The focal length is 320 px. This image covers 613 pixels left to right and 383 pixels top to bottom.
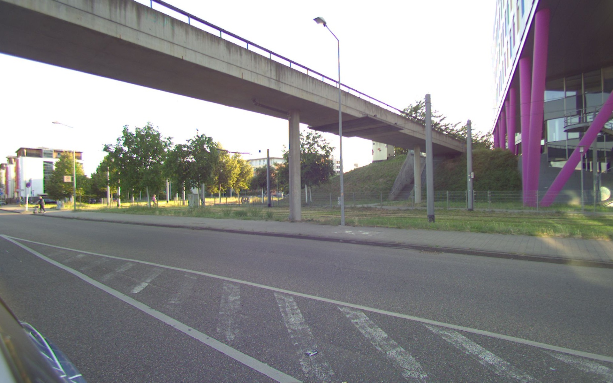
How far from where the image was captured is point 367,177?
4335cm

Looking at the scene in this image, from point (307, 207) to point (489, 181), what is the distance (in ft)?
60.2

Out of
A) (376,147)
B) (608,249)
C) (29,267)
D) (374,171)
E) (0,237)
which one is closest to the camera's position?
(29,267)

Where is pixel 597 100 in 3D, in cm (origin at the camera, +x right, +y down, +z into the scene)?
(2582, -762, 2783)

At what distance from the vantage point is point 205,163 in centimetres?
2346

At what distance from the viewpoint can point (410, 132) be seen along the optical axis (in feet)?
84.6

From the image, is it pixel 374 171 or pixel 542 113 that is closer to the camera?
pixel 542 113

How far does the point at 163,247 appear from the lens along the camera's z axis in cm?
952

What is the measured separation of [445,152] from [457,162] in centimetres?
189

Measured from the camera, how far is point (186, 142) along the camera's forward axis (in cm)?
2354

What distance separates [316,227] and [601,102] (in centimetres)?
3000

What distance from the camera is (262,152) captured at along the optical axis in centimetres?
3414

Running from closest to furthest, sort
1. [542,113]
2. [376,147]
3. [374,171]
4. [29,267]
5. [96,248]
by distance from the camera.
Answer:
[29,267]
[96,248]
[542,113]
[374,171]
[376,147]

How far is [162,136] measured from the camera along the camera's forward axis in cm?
3054

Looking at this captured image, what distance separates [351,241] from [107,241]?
26.8 ft

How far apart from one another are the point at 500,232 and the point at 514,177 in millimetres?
24430

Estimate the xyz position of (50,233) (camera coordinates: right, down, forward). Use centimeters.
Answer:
(-1058, 177, 1344)

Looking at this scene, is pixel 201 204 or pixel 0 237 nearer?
pixel 0 237

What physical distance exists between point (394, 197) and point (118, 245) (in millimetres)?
33615

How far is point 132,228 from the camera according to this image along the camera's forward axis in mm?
15949

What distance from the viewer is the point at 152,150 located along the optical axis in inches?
1062

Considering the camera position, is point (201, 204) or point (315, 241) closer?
point (315, 241)

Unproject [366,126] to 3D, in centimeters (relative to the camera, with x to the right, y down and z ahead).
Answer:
(444, -427, 2180)
